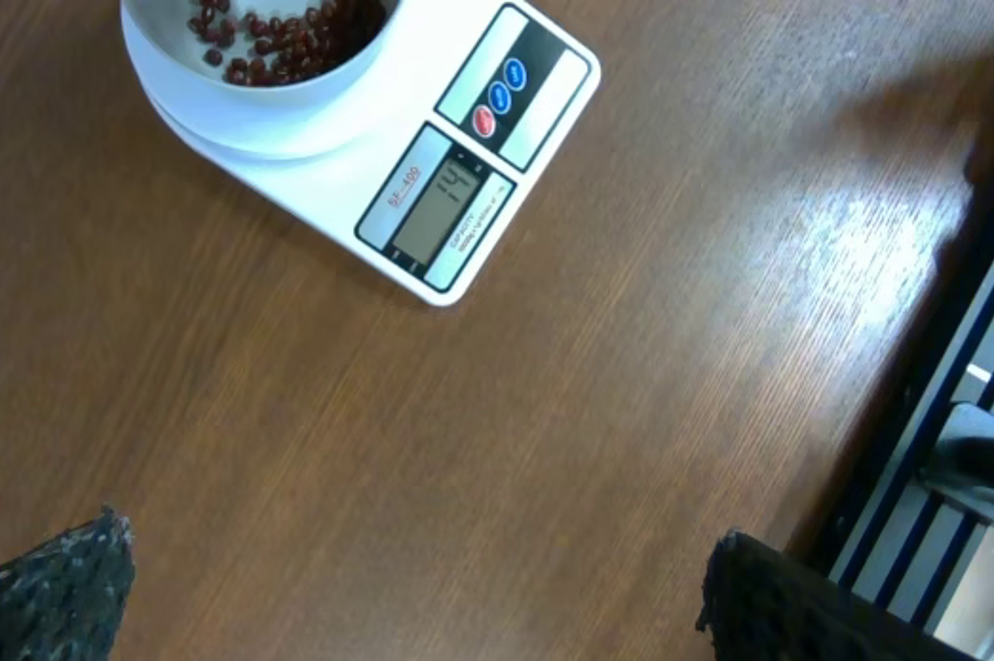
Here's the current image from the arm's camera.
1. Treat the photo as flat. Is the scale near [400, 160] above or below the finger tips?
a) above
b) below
a) above
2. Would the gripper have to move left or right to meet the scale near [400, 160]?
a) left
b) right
a) left
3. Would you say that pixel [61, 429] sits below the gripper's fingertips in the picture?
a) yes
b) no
b) no
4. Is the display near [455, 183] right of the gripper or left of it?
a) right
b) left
a) right
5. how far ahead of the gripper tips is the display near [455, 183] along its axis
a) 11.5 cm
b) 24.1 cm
b) 24.1 cm
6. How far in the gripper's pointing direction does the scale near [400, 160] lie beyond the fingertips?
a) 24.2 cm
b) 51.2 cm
a) 24.2 cm
